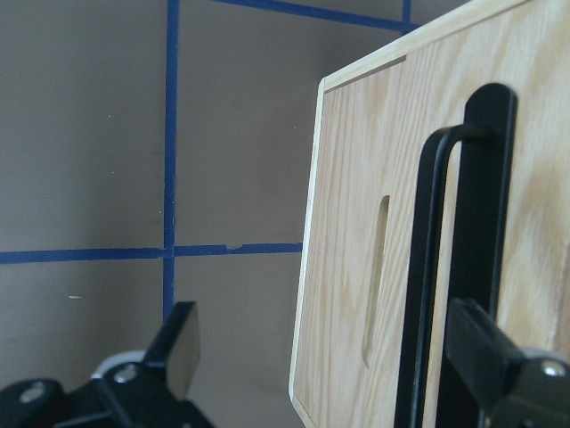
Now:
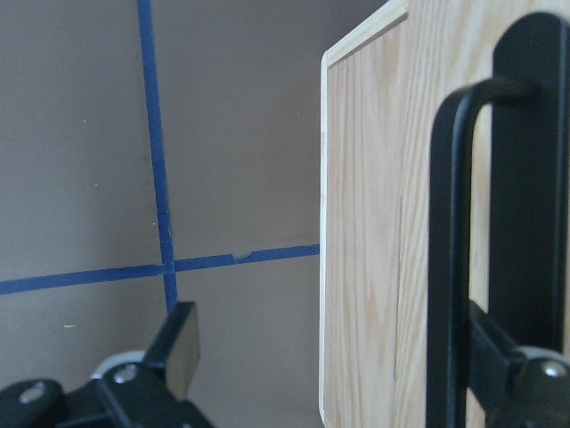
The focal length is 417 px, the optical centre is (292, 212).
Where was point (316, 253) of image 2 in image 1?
[299, 250]
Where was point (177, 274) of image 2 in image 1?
[176, 258]
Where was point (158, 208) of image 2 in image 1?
[166, 198]
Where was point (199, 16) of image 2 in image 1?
[218, 35]
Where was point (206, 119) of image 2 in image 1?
[215, 124]
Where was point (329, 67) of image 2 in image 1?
[325, 91]
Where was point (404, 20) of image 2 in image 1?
[394, 65]
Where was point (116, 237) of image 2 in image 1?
[125, 220]
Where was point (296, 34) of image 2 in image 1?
[299, 60]
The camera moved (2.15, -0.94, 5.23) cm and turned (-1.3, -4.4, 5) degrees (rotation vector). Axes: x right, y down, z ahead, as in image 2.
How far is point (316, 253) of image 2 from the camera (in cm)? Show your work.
Match in image 1: (299, 250)
Lens distortion: small
Without the rotation = (299, 250) rotated by (1.3, 4.4, -5) degrees = (334, 238)
Disparity in x = 334 - 316 = 18 px
Pixels from centre = 334 - 292 = 42 px
Depth = (focal length · move right - pixels from centre · move ahead) / disparity = (417 · 2.15 - 42 · 5.23) / 18 = (896.55 - 219.66) / 18 = 676.89 / 18 = 37.6 cm
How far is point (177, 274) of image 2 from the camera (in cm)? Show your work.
Match in image 1: (176, 258)
Lens distortion: small
Without the rotation = (176, 258) rotated by (1.3, 4.4, -5) degrees = (214, 256)
Disparity in x = 214 - 177 = 37 px
Pixels from centre = 214 - 292 = -78 px
Depth = (focal length · move right - pixels from centre · move ahead) / disparity = (417 · 2.15 - (-78) · 5.23) / 37 = (896.55 - (-407.94)) / 37 = 1304.49 / 37 = 35.3 cm
